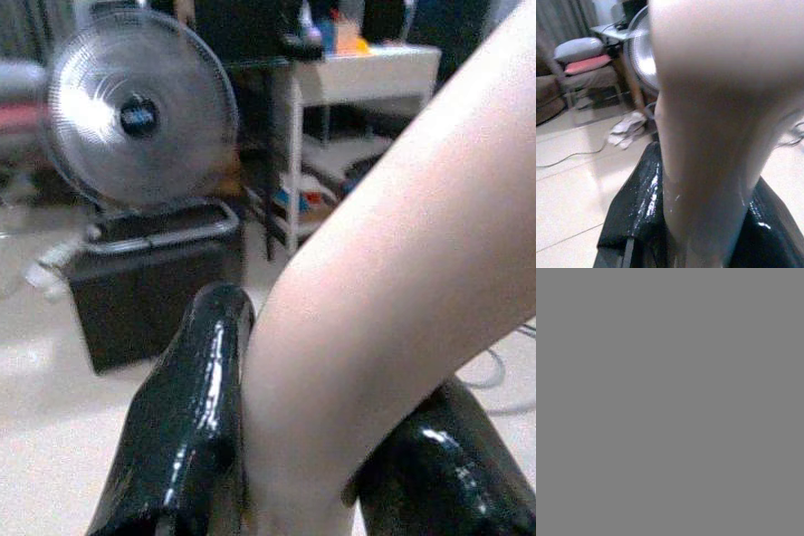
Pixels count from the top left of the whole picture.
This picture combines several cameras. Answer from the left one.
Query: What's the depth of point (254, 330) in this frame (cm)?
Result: 6.6 centimeters, roughly.
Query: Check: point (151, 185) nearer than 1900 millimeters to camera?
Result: Yes.
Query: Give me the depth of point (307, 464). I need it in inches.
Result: That's 2.4 inches.
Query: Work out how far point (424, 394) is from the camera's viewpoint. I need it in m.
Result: Close to 0.061 meters.
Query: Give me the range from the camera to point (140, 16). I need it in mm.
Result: It's roughly 925 millimeters from the lens.
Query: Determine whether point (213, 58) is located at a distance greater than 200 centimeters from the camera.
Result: No.
